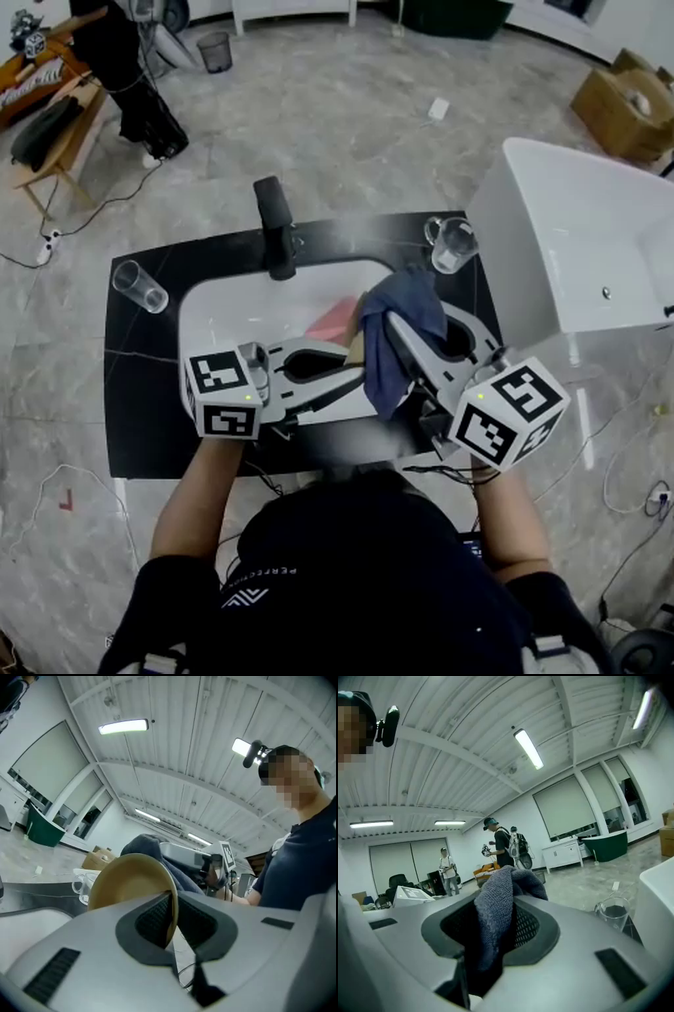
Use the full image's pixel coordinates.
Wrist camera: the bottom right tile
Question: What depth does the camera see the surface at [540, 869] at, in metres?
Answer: 3.41 m

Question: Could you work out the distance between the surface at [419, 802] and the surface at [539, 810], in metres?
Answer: 3.63 m

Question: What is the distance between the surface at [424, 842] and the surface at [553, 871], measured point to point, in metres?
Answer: 5.05 m

